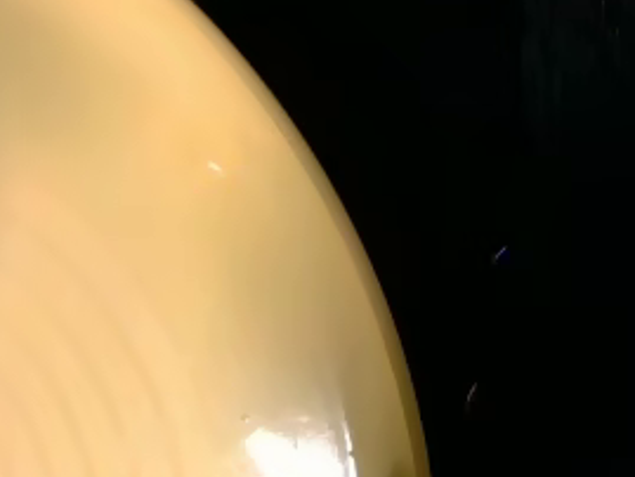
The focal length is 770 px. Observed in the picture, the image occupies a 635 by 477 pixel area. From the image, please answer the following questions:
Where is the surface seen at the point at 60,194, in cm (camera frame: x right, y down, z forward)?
(-3.5, -0.6, 11.2)

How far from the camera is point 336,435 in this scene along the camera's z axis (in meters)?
0.097

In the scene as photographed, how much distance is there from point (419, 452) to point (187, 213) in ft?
0.142

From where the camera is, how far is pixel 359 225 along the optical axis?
0.319 ft

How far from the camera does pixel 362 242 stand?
97mm

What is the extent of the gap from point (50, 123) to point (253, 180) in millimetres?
31

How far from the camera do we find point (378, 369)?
0.308 ft

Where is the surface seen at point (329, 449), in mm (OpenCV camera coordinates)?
(2, 27, 98)

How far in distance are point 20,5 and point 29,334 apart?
4.5cm

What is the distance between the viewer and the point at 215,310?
0.340 ft

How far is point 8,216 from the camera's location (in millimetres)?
115

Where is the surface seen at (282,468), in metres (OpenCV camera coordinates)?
(-0.004, 0.031, 0.101)

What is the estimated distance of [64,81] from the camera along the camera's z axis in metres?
0.108

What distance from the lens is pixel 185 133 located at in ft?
0.338

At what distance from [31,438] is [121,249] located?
3.3cm

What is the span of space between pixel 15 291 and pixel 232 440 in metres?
0.039

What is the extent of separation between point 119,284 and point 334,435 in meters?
0.037

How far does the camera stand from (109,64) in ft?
0.345
